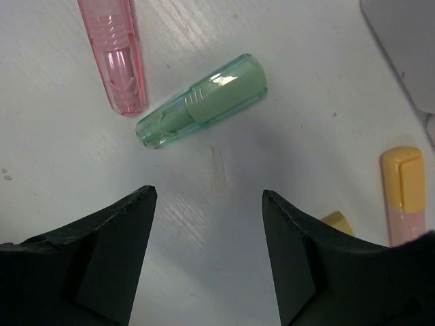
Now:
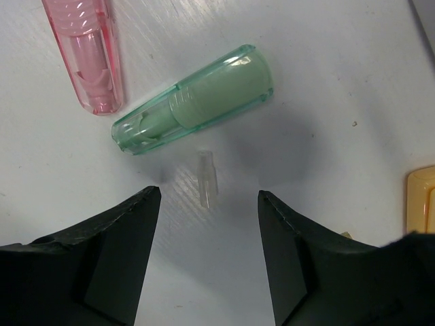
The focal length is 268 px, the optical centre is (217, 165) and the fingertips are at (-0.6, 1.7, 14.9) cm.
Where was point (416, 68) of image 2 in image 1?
[377, 68]
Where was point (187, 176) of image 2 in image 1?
[198, 167]
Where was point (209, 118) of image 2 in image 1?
[217, 113]
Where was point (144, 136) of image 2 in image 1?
[164, 131]
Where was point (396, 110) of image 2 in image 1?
[366, 102]
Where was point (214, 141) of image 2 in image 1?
[220, 134]
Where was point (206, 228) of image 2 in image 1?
[216, 214]
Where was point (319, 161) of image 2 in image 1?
[309, 149]
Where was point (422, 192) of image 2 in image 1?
[395, 168]
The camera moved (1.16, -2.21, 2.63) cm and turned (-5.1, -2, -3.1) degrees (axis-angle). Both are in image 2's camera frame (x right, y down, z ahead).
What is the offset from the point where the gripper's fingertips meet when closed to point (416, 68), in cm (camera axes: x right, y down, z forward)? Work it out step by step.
Same point in image 1: (377, 68)
Lens distortion: small
Corrected for the turn = (377, 68) rotated by (5.1, 2, 3.1) degrees = (402, 47)
Disparity in y = 47 - 68 = -21 px
Pixels from centre = 47 - 165 = -118 px
Depth = (focal length × move down - pixels from centre × move ahead) / disparity = (268 × (-2.21) - (-118) × 2.63) / (-21) = (-592.28 - (-310.34)) / (-21) = -281.94 / (-21) = 13.4 cm
Right of the camera ≈ 10.1 cm
Down from the camera ≈ -4.9 cm
Offset = (right, down, depth) - fingertips = (10.1, -4.9, 13.4) - (-0.6, 1.7, 14.9) = (10.7, -6.6, -1.5) cm
Would the fingertips close on that exact spot? no
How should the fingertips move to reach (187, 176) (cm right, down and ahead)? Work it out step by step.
Same point in image 1: (198, 167)
Lens distortion: small
Corrected for the turn = (198, 167) rotated by (5.1, 2, 3.1) degrees = (208, 142)
Disparity in y = 142 - 176 = -34 px
Pixels from centre = 142 - 165 = -23 px
Depth = (focal length × move down - pixels from centre × move ahead) / disparity = (268 × (-2.21) - (-23) × 2.63) / (-34) = (-592.28 - (-60.49)) / (-34) = -531.79 / (-34) = 15.6 cm
Right of the camera = (x - centre x) × depth / focal length = (187 - 217) × 15.6 / 268 = -1.7 cm
Down from the camera = (y - centre y) × depth / focal length = (176 - 165) × 15.6 / 268 = 0.6 cm
Offset = (right, down, depth) - fingertips = (-1.7, 0.6, 15.6) - (-0.6, 1.7, 14.9) = (-1.1, -1.1, 0.7) cm
Would the fingertips close on that exact spot? maybe
